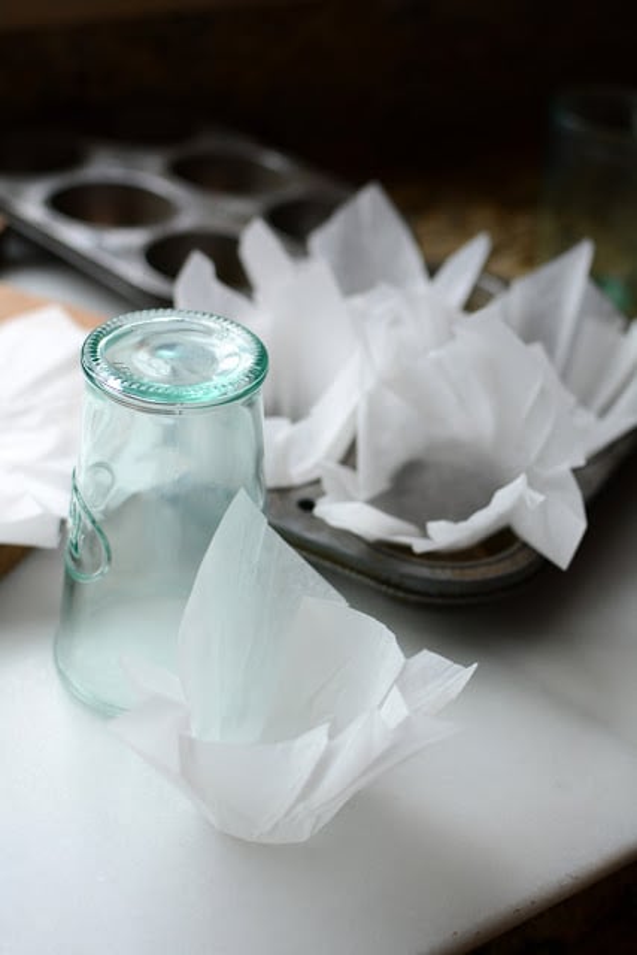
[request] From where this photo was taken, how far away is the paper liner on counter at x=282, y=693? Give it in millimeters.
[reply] 556 millimeters
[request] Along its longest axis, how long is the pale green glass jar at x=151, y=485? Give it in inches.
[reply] 4.8 inches
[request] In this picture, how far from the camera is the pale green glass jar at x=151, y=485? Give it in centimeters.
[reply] 57.0 centimeters
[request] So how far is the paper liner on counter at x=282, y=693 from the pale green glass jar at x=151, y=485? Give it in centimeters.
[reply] 7.4 centimeters
